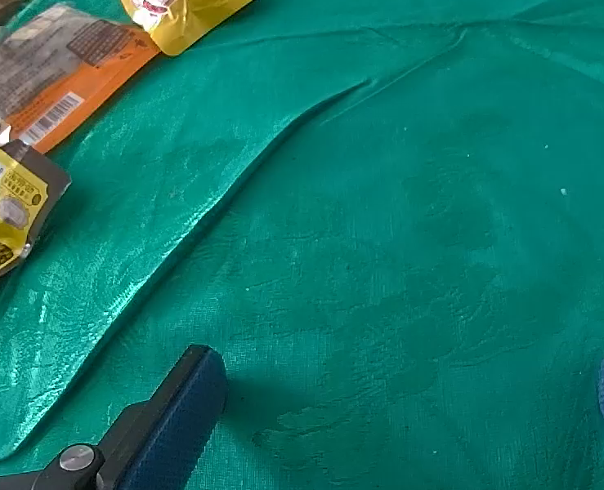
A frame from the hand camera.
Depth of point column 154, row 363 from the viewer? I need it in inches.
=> 4.9 in
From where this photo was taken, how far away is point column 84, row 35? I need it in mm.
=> 216 mm
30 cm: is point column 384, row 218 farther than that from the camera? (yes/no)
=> no
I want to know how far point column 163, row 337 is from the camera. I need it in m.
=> 0.129 m
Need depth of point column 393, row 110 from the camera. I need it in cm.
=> 16.0 cm
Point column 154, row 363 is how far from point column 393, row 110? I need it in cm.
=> 10.8 cm
